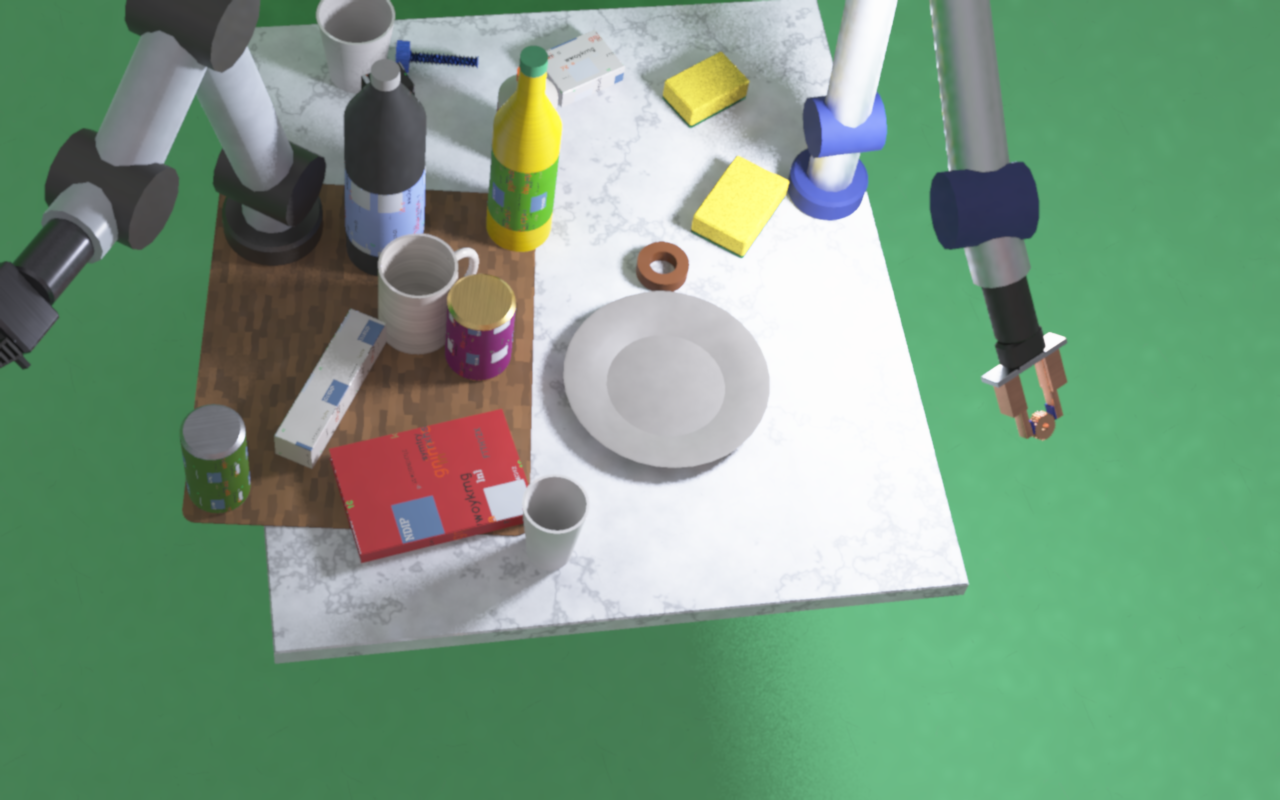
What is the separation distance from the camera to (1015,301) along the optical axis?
6.592 ft

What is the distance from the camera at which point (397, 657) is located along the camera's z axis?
3.072 metres

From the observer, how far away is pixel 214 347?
2440mm

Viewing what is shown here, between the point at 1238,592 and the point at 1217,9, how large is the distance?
3.811 ft

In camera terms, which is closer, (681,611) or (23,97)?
(681,611)

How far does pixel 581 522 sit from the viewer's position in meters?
2.256

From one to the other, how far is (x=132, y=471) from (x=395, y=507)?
3.191 feet

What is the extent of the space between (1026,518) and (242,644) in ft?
3.826

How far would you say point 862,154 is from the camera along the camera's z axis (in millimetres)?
3629

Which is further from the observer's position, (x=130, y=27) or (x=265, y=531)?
(x=265, y=531)

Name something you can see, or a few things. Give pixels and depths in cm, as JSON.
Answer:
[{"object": "mug", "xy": [418, 276], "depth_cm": 247.7}, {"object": "cup", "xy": [354, 37], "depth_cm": 266.0}]

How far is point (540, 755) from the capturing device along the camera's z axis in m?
3.017

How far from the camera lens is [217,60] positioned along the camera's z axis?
2.060 m

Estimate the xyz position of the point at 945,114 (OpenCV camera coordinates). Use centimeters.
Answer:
(27.8, -26.0, 200.3)

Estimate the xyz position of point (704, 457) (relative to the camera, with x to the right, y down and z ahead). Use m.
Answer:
(0.071, 0.063, 2.410)

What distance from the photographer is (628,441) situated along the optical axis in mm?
2417

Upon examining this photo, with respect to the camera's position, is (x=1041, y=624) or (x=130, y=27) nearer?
(x=130, y=27)

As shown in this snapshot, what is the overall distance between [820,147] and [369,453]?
24.46 inches
